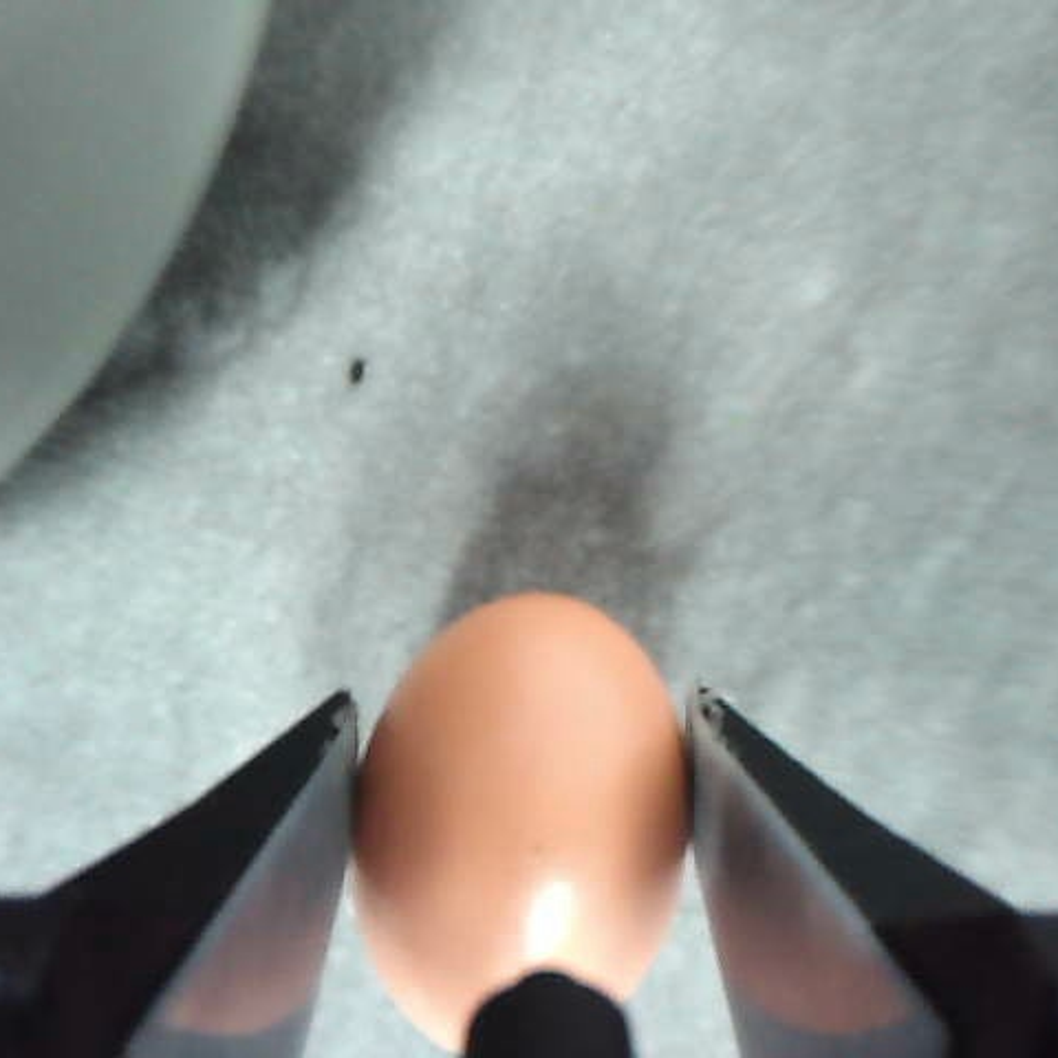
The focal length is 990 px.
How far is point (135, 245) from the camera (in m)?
0.117
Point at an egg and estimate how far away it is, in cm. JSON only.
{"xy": [521, 836], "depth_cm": 10.6}
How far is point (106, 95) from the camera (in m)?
0.119
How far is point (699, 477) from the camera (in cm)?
15.1
